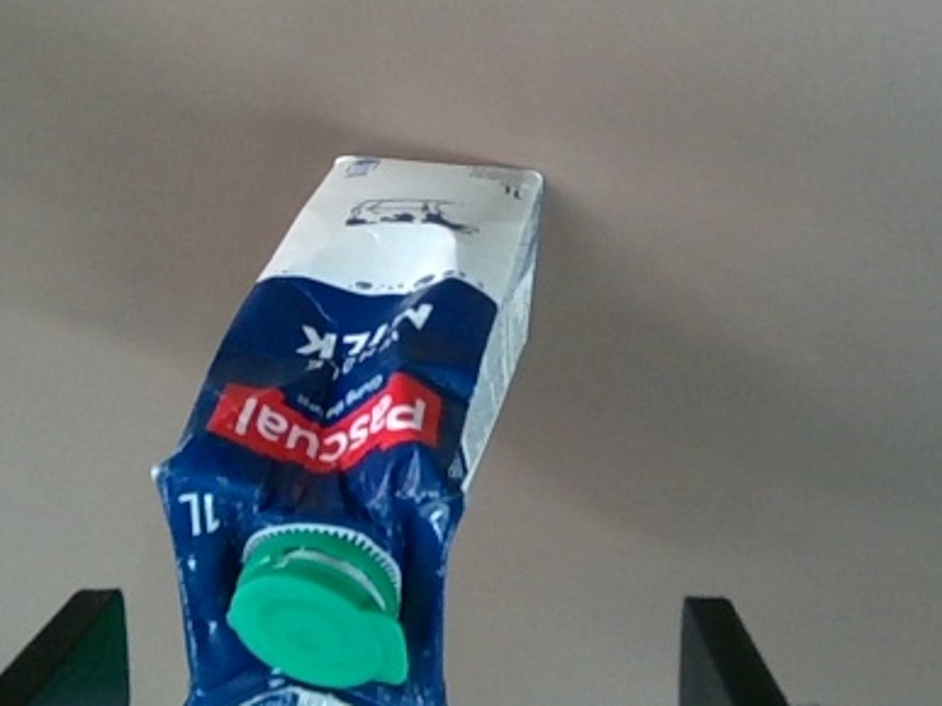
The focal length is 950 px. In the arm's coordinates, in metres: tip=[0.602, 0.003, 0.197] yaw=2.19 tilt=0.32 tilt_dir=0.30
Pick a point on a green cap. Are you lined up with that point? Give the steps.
Green cap: at (322, 612)
Going straight down, the gripper lands at: (421, 580)
Offset right in the picture ≈ -0.017 m
Offset up in the picture ≈ -0.001 m
Picture right, in the arm's axes = (cos(yaw), sin(yaw)) = (cos(2.19), sin(2.19)) = (-0.580, 0.814)
Picture up, in the arm's axes = (-sin(yaw), cos(yaw)) = (-0.814, -0.580)
Move = offset right × picture right + offset up × picture up = -0.017 × (-0.580, 0.814) + (-0.001) × (-0.814, -0.580) = (0.011, -0.013) m
Goal = tip + move = (0.602, 0.003) + (0.011, -0.013) = (0.613, -0.010) m
Length of the move = √(0.011² + (-0.013)²) = 0.017 m
Lined up (within 0.02 m)? 0.017 < 0.02, so yes
